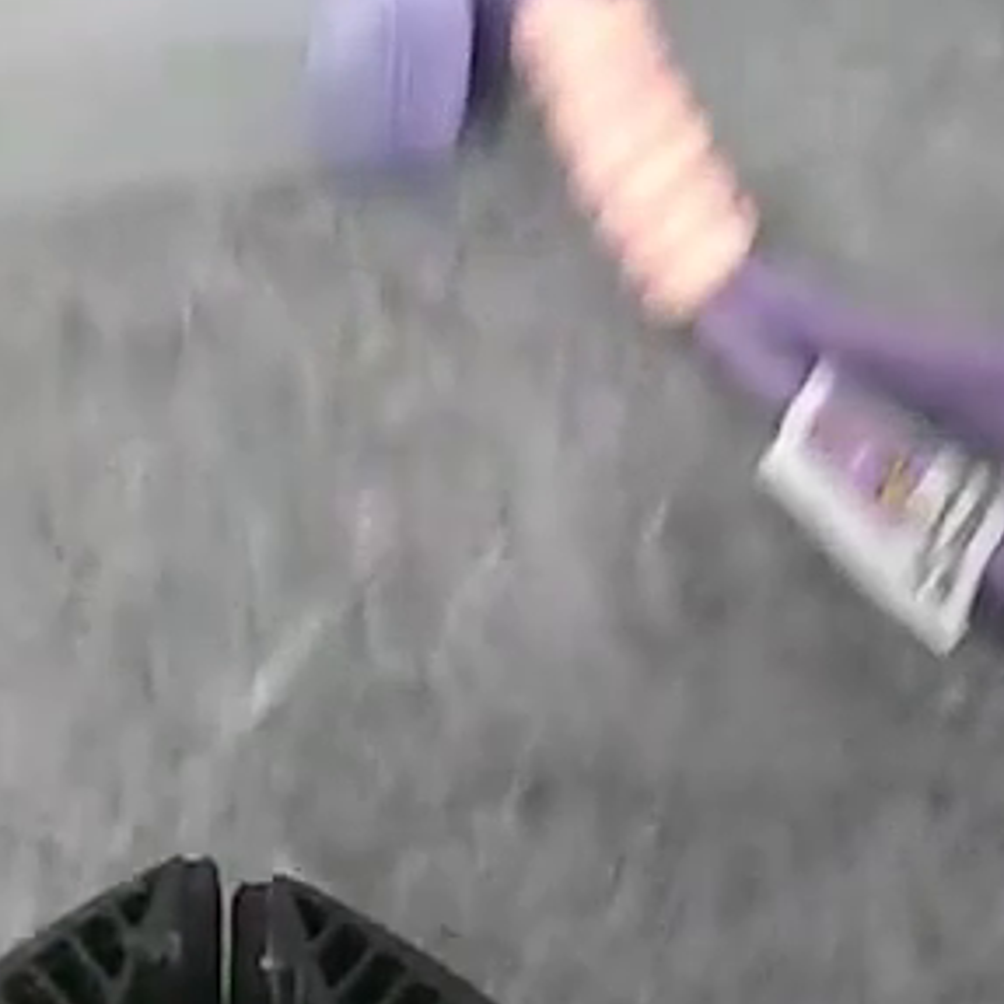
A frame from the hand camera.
### distance camera the small white tag at (914, 515)
(A) 18 cm
(B) 10 cm
(C) 3 cm
(D) 5 cm
A

### is the small white tag at (914, 515) thinner than 4.6 cm across
(A) Yes
(B) No
A

### How much does the small white tag at (914, 515) measure along its longest side?
(A) 3 cm
(B) 1 cm
(C) 6 cm
A

